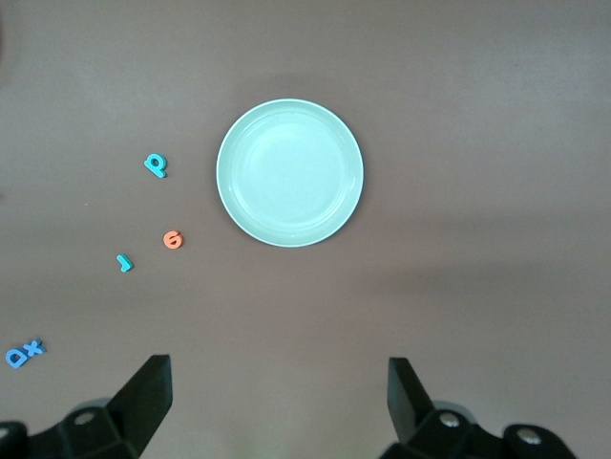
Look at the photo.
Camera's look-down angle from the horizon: 77 degrees
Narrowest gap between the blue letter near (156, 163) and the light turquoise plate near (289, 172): 8 cm
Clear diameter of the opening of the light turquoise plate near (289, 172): 19 cm
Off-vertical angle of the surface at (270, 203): 89 degrees
